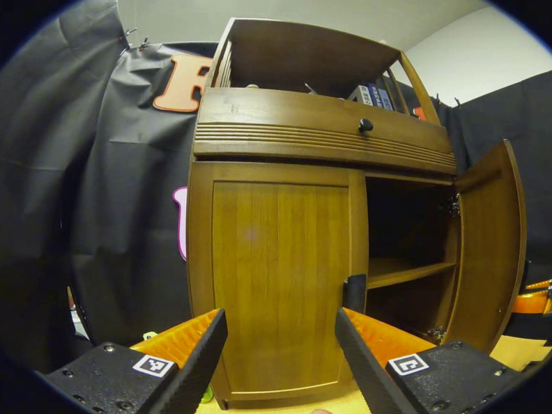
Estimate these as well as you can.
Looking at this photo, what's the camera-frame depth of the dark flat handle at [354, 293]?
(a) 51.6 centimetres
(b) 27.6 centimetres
(b)
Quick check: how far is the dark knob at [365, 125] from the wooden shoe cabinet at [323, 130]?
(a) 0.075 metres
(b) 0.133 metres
(a)
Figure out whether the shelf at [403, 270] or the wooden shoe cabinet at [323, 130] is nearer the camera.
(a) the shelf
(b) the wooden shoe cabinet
(b)
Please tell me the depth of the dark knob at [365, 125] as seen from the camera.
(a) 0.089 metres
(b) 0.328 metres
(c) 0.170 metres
(b)
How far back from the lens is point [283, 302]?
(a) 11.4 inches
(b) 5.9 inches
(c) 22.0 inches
(a)
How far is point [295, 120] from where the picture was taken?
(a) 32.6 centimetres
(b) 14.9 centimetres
(a)
